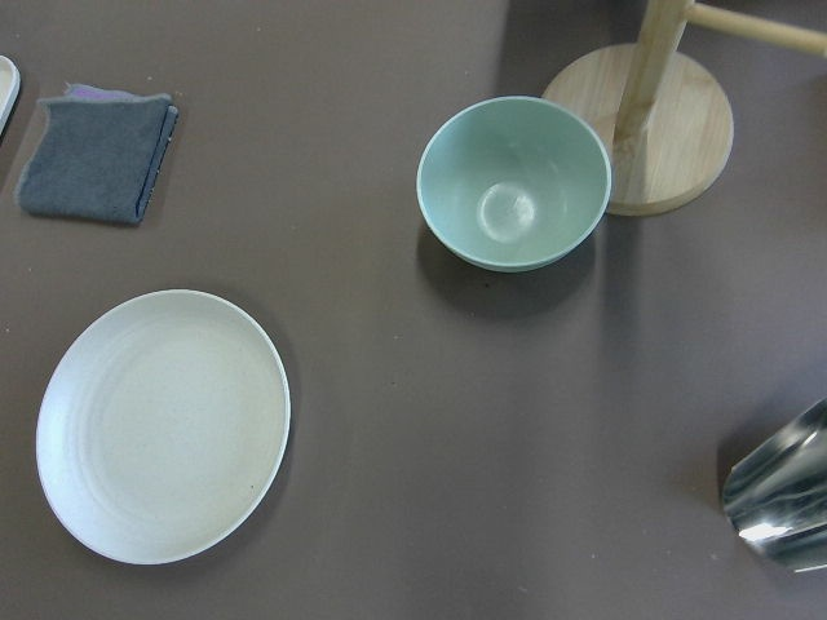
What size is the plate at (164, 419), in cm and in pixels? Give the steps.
Physical span ≈ 19.8 cm
Edges: (100, 553), (226, 301)
Apparent span = √((226 − 100)² + (553 − 301)²) = 282 px
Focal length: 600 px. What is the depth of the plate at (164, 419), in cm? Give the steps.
Depth = focal length × physical span / apparent span = 600 × 19.8 / 282 = 42.1 cm
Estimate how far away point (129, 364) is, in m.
0.476
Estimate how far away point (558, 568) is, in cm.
39.2
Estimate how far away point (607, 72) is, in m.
0.478
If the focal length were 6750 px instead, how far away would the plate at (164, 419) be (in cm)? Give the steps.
Depth = focal length × physical span / apparent span = 6750 × 19.8 / 282 = 473.9 cm
